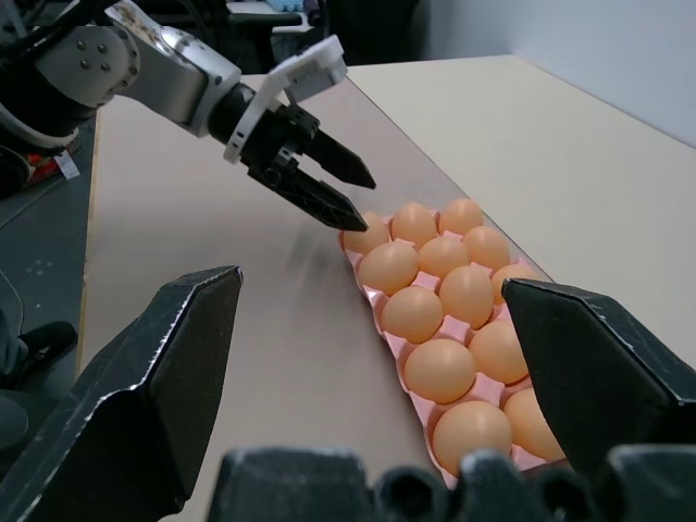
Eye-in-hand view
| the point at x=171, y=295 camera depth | 72 millimetres |
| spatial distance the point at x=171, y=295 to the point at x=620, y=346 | 73 millimetres |
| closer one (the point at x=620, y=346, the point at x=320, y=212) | the point at x=620, y=346 |
